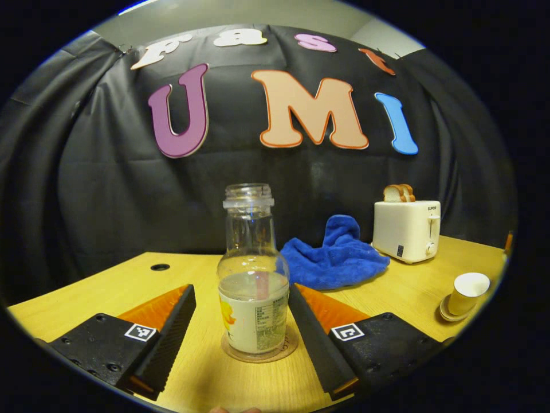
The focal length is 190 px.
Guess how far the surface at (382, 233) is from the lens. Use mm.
The camera is 449 millimeters from the surface at (382, 233).
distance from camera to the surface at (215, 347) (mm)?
The camera is 137 millimeters from the surface at (215, 347).
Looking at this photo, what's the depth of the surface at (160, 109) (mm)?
It's roughly 427 millimeters from the lens.
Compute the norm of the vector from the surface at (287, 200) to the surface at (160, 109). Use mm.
Roughly 520 millimeters.
